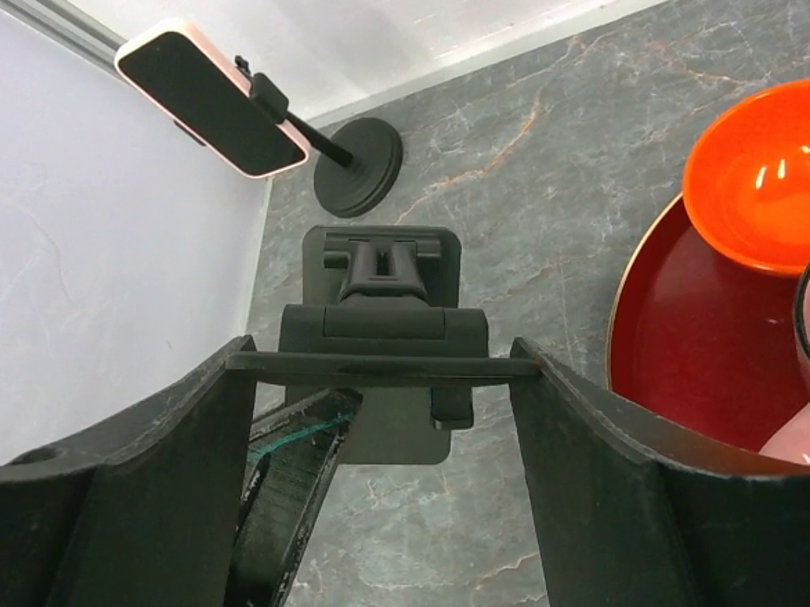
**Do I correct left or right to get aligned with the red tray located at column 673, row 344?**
right

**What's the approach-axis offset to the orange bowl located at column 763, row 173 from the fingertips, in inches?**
6.5 inches

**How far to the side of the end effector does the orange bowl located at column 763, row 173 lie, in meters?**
right 0.219 meters

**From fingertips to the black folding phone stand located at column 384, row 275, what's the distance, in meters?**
0.047 meters

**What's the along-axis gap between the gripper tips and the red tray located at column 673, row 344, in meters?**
0.107 meters

